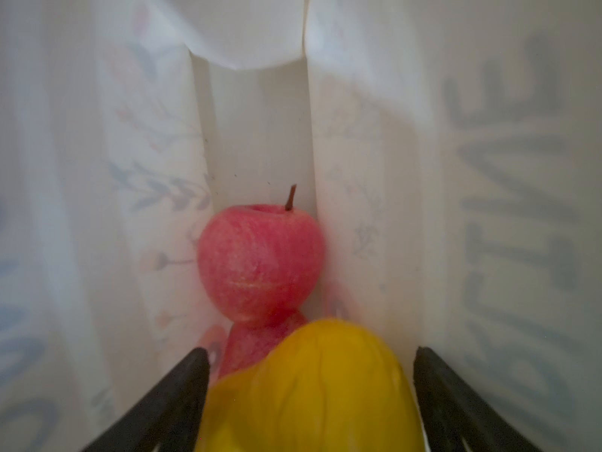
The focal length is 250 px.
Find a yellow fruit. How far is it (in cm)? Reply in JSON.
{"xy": [325, 396], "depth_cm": 7.8}
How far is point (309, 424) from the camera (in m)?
0.075
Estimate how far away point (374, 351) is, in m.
0.090
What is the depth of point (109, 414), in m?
0.098
